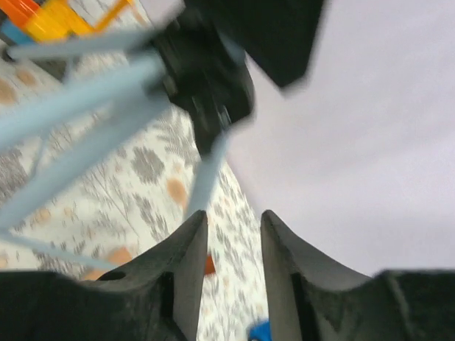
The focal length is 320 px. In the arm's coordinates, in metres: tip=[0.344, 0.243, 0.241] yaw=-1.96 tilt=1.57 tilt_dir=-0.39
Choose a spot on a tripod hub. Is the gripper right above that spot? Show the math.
Tripod hub: pixel (207, 78)
Where the gripper would land: (19, 314)
Error right in the picture ≈ -0.049 m (measured parallel to the ground, though from here the point appears right of the landing spot)
Error up in the picture ≈ 0.027 m
Picture right, in the arm's axes = (cos(yaw), sin(yaw)) = (cos(-1.96), sin(-1.96)) = (-0.379, -0.925)
Picture up, in the arm's axes = (-sin(yaw), cos(yaw)) = (0.925, -0.379)
Move = error right * picture right + error up * picture up = -0.049 * (-0.379, -0.925) + 0.027 * (0.925, -0.379) = (0.044, 0.035) m
Goal = tip + move = (0.344, 0.243) + (0.044, 0.035) = (0.388, 0.278) m
Length of the move = sqrt(0.044^2 + 0.035^2) = 0.056 m
Lined up (within 0.02 m)? 0.056 >= 0.02, so no
